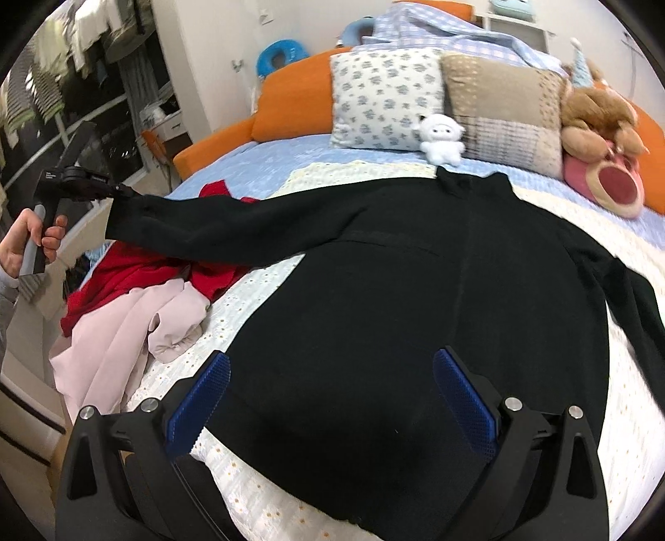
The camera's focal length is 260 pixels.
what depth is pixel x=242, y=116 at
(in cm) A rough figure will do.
about 127 centimetres
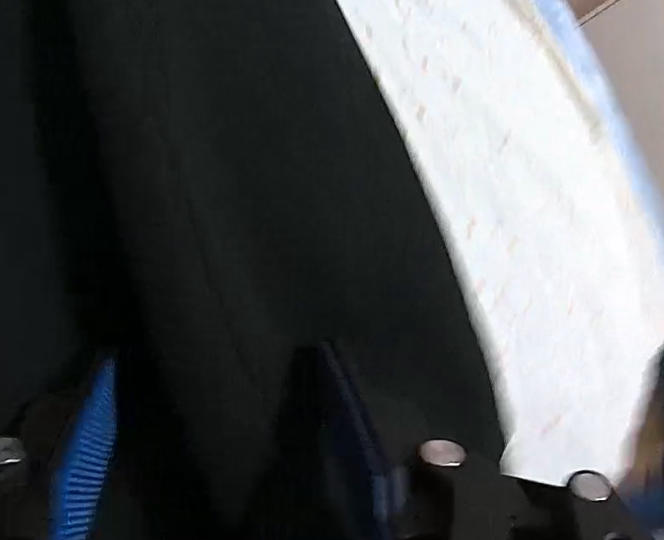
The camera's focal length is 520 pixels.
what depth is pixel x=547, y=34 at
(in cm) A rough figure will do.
about 60 centimetres
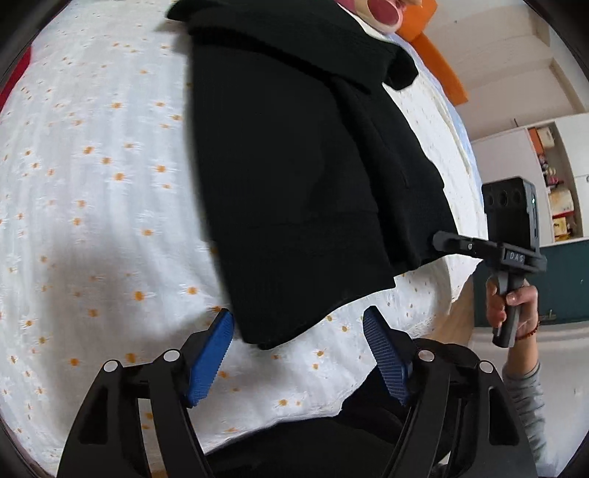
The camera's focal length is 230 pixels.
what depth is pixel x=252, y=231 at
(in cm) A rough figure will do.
about 12 centimetres
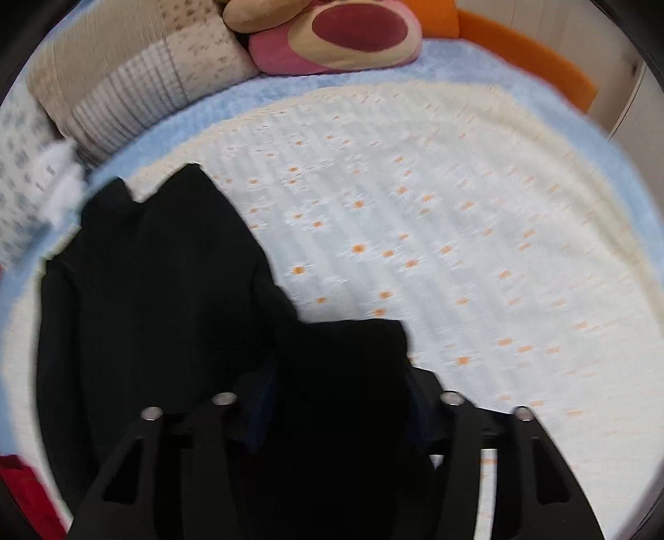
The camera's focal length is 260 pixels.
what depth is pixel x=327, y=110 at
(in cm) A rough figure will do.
about 25 centimetres
